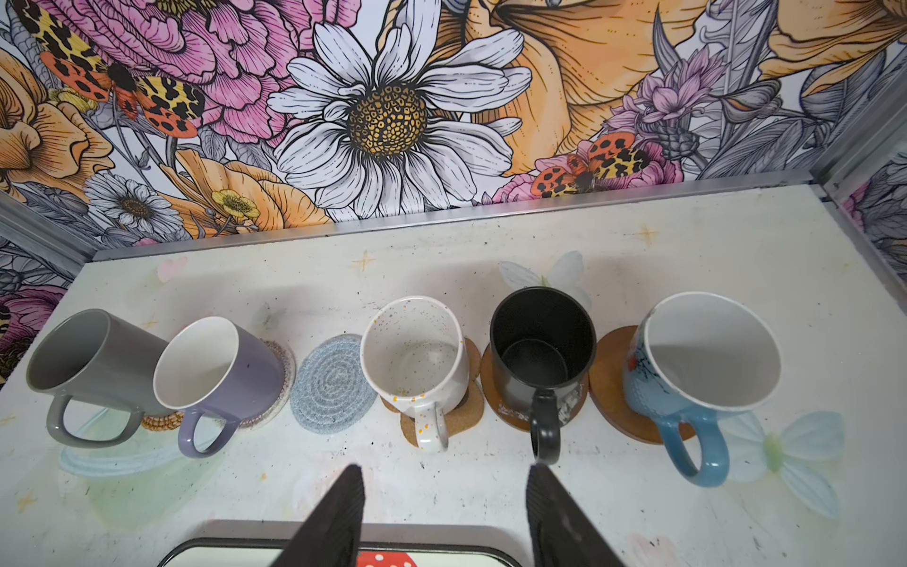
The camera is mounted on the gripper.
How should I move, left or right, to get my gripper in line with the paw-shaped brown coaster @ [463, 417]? right
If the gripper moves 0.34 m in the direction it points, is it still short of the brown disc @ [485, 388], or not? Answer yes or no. No
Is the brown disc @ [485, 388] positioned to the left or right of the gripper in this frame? right
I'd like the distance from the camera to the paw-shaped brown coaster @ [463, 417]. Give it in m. 0.329
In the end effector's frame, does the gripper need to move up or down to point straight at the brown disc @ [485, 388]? down
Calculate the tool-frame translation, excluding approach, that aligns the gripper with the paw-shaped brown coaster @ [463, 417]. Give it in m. right 0.022 and down 0.163
